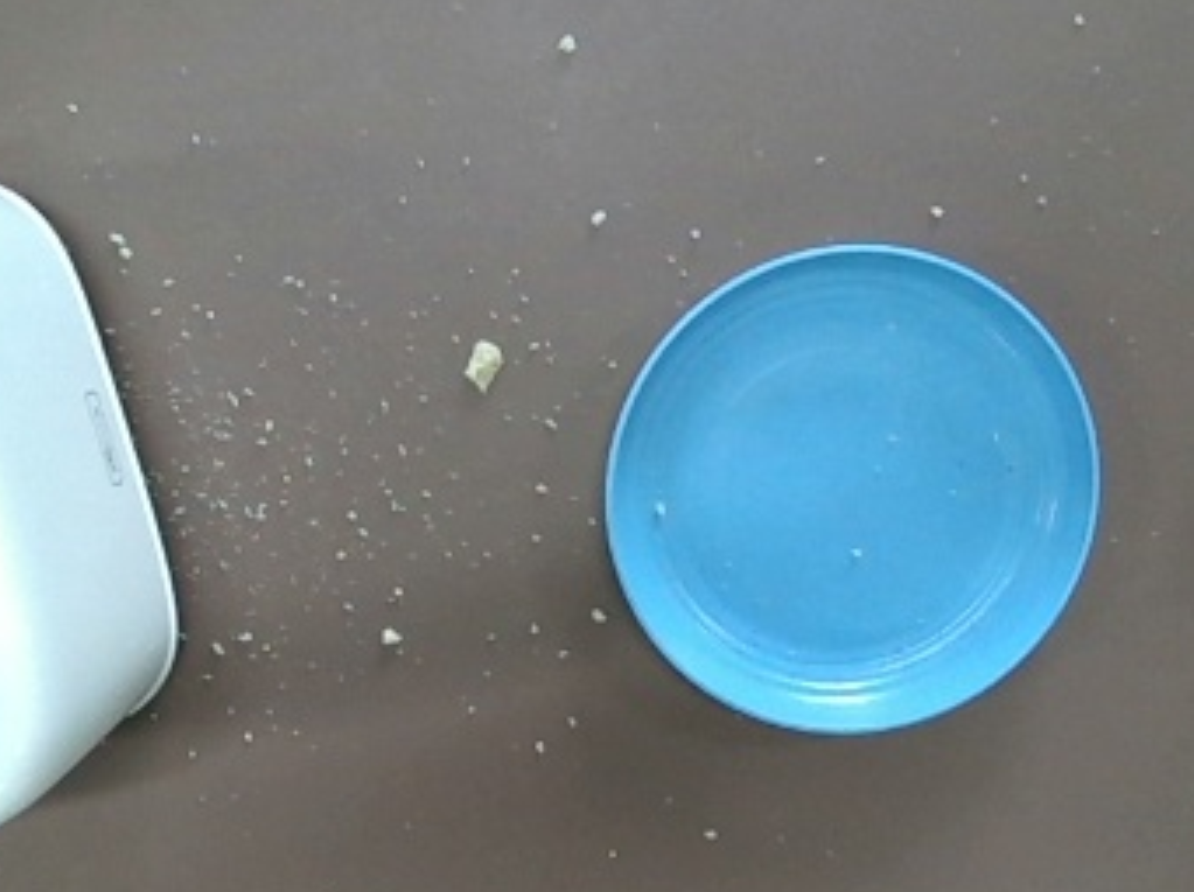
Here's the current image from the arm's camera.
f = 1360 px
Prompt: Measured side to side, is the blue plate at pixel [852, 459] larger than 10 cm? (Y/N)
Response: Y.

